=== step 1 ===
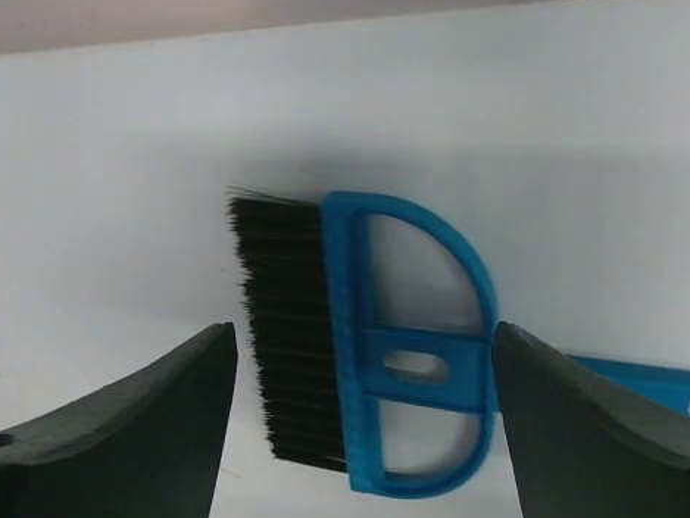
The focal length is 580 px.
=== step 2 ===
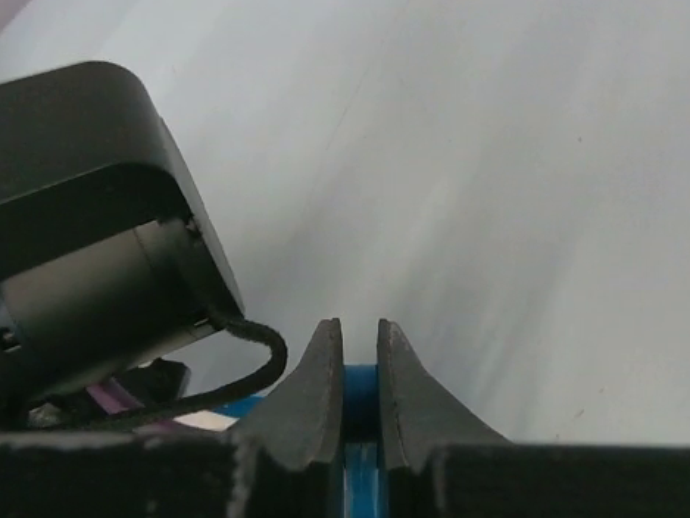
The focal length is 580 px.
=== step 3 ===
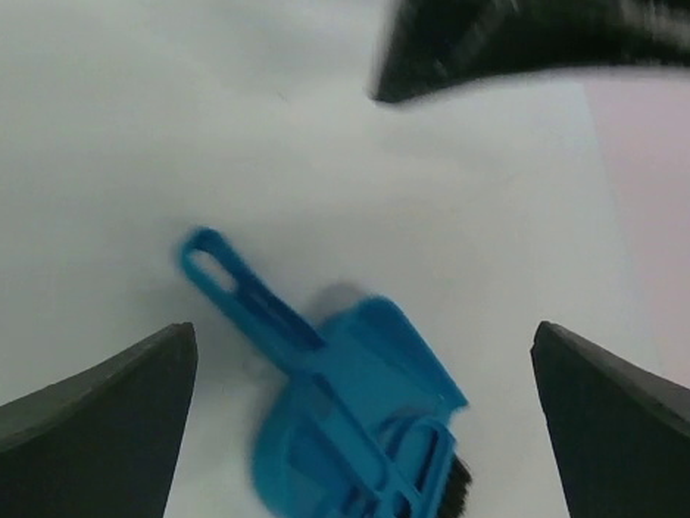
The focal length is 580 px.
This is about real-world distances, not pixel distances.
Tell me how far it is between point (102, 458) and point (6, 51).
approx. 16.8 centimeters
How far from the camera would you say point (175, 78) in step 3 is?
approx. 25.0 centimeters
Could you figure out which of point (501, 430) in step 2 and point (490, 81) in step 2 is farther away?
point (490, 81) in step 2
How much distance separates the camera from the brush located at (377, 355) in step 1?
approx. 17.7 centimeters
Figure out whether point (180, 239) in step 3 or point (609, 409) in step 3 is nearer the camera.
point (609, 409) in step 3
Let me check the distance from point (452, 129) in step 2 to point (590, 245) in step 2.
approx. 11.7 centimeters
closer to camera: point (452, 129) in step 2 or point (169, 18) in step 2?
point (452, 129) in step 2
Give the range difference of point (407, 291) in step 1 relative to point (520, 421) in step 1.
approx. 5.0 centimeters
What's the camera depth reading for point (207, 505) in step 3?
approx. 22.1 centimeters
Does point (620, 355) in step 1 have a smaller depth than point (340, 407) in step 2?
nope
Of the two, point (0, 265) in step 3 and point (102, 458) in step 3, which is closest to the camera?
point (102, 458) in step 3
